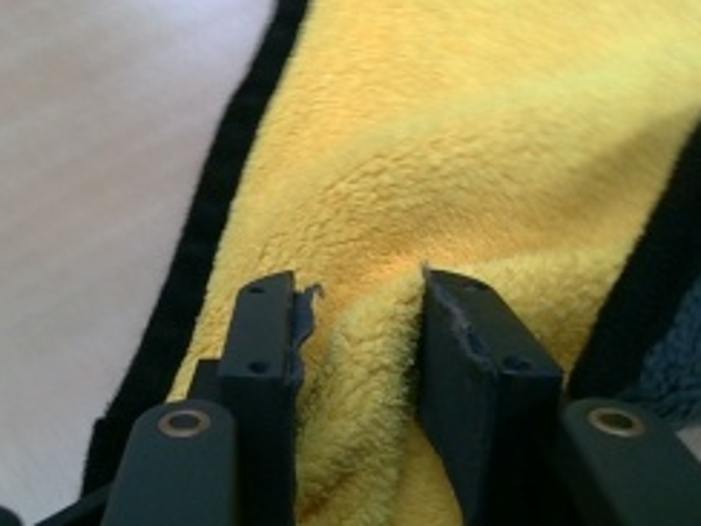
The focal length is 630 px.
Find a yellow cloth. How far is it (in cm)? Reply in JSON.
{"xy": [495, 96], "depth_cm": 14.5}
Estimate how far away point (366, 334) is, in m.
0.101
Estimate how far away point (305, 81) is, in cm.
14.1
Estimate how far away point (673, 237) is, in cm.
12.0
